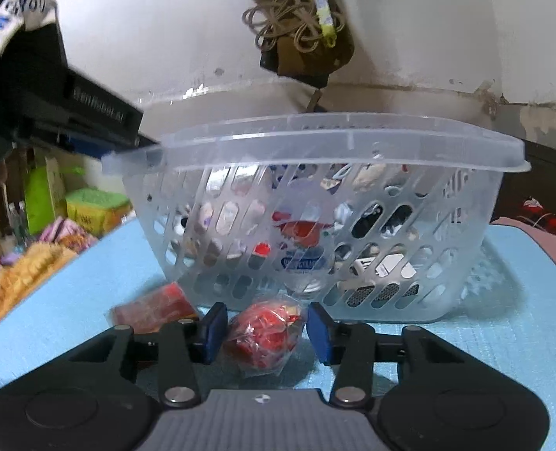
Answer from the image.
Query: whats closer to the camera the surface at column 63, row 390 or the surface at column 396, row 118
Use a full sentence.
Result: Looking at the surface at column 63, row 390 and the surface at column 396, row 118, the camera sits closer to the surface at column 63, row 390.
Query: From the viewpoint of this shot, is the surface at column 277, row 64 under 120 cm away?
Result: yes
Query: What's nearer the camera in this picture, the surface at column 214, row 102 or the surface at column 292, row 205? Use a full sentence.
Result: Comparing the surface at column 214, row 102 with the surface at column 292, row 205, the nearer to the camera is the surface at column 292, row 205.
